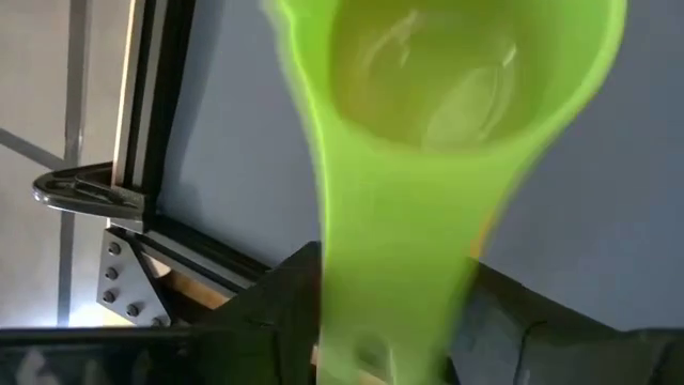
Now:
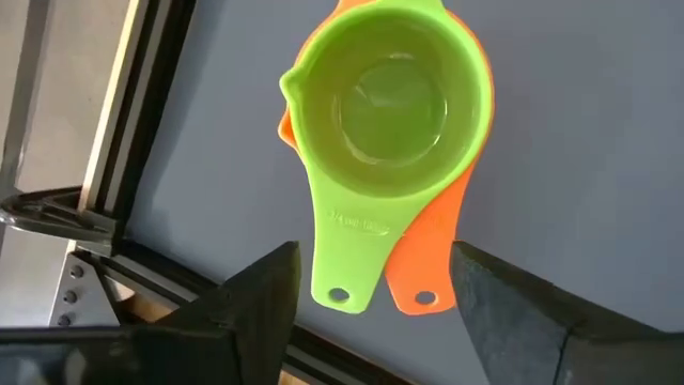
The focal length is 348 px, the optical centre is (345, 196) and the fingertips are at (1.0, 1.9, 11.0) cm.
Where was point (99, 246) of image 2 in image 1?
[131, 222]
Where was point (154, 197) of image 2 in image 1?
[181, 170]
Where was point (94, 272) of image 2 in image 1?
[130, 248]
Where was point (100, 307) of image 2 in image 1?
[140, 284]
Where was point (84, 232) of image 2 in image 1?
[116, 208]
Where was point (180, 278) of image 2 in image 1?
[212, 253]
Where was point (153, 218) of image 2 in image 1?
[182, 192]
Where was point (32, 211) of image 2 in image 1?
[65, 187]
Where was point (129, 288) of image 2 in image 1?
[165, 264]
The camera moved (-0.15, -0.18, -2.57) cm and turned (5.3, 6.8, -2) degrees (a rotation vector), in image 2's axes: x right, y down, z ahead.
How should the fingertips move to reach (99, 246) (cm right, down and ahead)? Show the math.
In image 1: (131, 222)
Lens distortion: small
Corrected for the turn = (131, 222) rotated by (-5.3, -6.8, 2) degrees = (65, 249)
Shift in x = 65 − 99 = -34 px
Pixels from centre = 65 − 345 = -280 px
Depth = (focal length × move right − pixels from centre × move ahead) ÷ shift = (348 × (-0.15) − (-280) × (-2.57)) ÷ (-34) = (-52.2 − 719.6) ÷ (-34) = -771.8 ÷ (-34) = 22.7 cm
Right of the camera ≈ -16.2 cm
Down from the camera ≈ 3.3 cm
From the fingertips = (right, down, depth) − fingertips = (-16.2, 3.3, 22.7) − (1.0, 1.9, 11.0) = (-17.2, 1.4, 11.7) cm
Between the fingers? no
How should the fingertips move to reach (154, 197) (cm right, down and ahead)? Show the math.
In image 1: (181, 170)
Lens distortion: small
Corrected for the turn = (181, 170) rotated by (-5.3, -6.8, 2) degrees = (128, 195)
Shift in x = 128 − 154 = -26 px
Pixels from centre = 128 − 345 = -217 px
Depth = (focal length × move right − pixels from centre × move ahead) ÷ shift = (348 × (-0.15) − (-217) × (-2.57)) ÷ (-26) = (-52.2 − 557.69) ÷ (-26) = -609.89 ÷ (-26) = 23.5 cm
Right of the camera = (x − centre x) × depth ÷ focal length = (154 − 345) × 23.5 ÷ 348 = -12.9 cm
Down from the camera = (y − centre y) × depth ÷ focal length = (197 − 196) × 23.5 ÷ 348 = 0.1 cm
From the fingertips = (right, down, depth) − fingertips = (-12.9, 0.1, 23.5) − (1.0, 1.9, 11.0) = (-13.9, -1.8, 12.5) cm
Between the fingers? no
